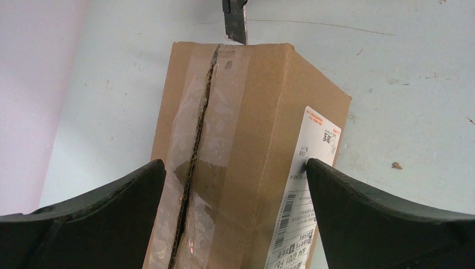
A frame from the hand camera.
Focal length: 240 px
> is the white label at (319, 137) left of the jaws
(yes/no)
no
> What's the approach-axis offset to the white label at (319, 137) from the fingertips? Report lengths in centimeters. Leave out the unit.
1.1
